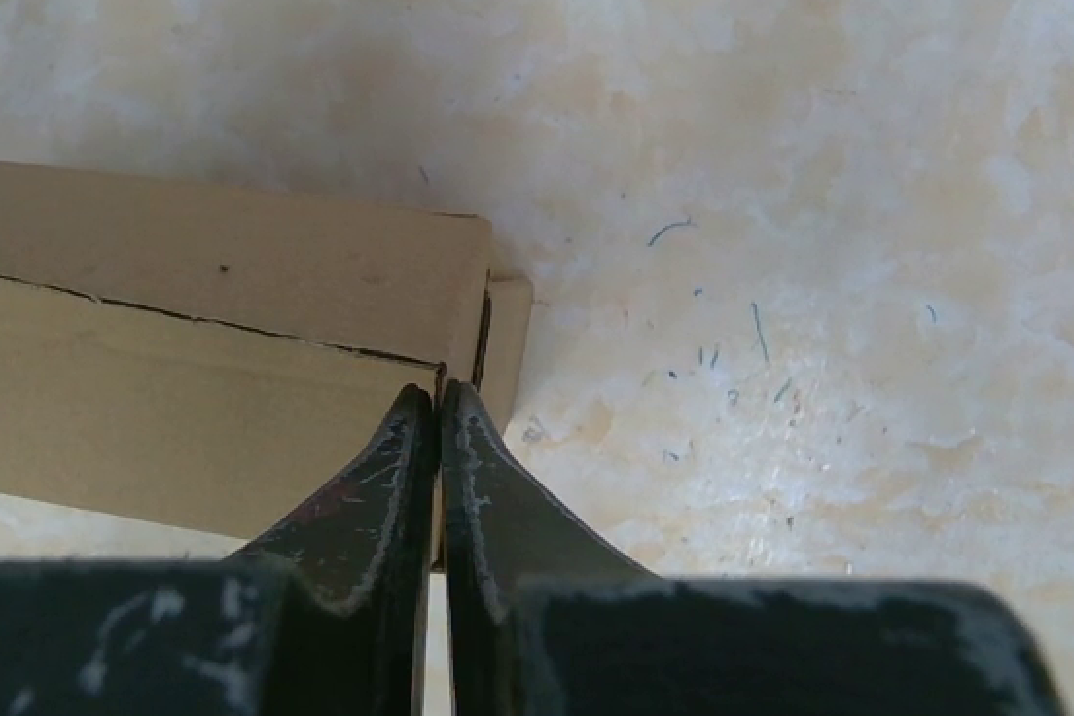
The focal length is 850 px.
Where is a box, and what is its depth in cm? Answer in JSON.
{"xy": [113, 345], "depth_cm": 17.8}
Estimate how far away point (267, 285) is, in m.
0.184
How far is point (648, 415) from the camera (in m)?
0.350
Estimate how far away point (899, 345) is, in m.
0.334
